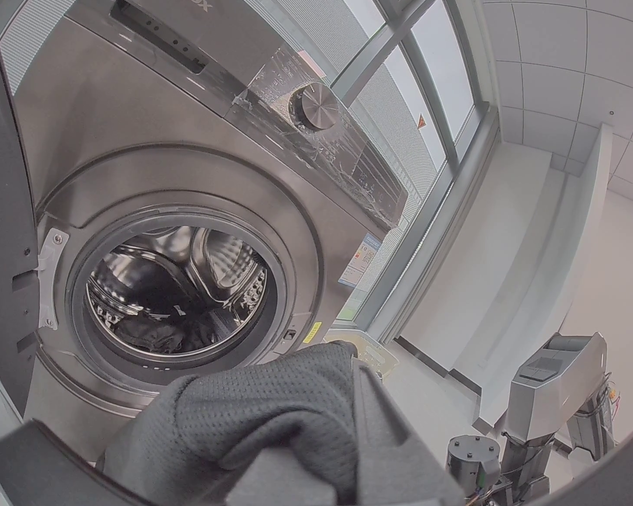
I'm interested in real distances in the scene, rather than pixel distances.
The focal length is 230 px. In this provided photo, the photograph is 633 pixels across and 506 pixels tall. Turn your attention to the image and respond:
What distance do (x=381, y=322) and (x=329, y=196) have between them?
6.612ft

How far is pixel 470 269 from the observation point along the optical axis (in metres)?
2.122

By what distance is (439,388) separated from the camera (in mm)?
1637

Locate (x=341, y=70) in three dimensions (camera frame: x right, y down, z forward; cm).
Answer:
(11.7, -101.0, 102.2)

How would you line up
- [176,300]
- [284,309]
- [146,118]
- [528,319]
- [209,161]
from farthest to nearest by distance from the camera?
[528,319]
[176,300]
[284,309]
[209,161]
[146,118]

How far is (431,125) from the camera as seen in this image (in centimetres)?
160.6

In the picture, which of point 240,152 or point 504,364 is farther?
point 504,364

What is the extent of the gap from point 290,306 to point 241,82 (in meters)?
0.336

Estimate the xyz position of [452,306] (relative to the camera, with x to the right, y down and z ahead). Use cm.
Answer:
(145.8, 59.7, 214.6)

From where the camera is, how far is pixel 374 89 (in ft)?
3.714

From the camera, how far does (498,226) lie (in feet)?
6.632

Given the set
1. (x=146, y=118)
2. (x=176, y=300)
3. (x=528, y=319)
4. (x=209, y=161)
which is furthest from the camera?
(x=528, y=319)

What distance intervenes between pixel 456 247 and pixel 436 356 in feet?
4.073

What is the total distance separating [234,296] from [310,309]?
1.112 feet

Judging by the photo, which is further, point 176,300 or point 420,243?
point 420,243

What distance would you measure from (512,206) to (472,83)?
1432 millimetres

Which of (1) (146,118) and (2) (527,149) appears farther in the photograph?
(2) (527,149)

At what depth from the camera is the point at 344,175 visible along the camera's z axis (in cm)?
31.4

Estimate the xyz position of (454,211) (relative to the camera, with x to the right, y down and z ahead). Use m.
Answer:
(1.333, -0.398, 1.929)

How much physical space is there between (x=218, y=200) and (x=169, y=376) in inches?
12.67

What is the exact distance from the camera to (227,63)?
17.2 cm

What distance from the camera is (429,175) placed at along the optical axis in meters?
1.944

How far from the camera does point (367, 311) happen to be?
7.066 ft
